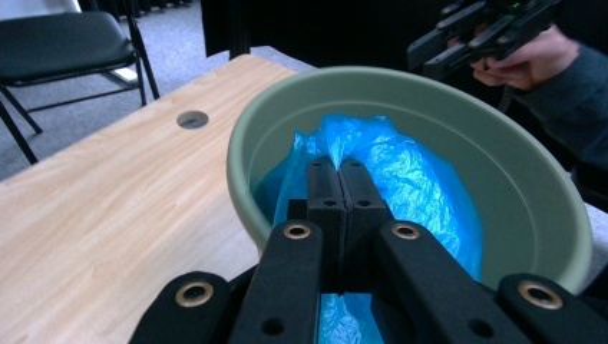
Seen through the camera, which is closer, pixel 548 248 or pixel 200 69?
pixel 548 248

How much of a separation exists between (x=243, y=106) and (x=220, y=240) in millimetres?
268

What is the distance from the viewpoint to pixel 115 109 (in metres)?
1.435

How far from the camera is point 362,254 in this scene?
0.083 meters

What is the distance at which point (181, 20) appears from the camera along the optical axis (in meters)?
2.183

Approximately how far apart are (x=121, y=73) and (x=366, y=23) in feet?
4.018

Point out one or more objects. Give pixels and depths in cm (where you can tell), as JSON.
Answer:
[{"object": "bag", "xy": [409, 172]}, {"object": "bin", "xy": [502, 144], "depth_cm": 24.4}]

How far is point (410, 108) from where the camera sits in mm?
282

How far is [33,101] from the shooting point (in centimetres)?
139.9

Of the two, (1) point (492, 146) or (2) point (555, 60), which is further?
(2) point (555, 60)

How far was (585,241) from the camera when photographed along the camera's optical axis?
0.540 feet

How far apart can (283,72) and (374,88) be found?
39.9 centimetres

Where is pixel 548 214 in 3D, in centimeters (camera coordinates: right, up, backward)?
(15.8, -2.7, -19.9)

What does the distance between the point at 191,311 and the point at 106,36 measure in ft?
4.057

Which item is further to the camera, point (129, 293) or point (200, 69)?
point (200, 69)

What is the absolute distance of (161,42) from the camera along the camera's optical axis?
1.933 m

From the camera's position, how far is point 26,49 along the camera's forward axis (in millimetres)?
904

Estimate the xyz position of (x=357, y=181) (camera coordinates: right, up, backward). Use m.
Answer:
(0.016, -0.003, -0.094)
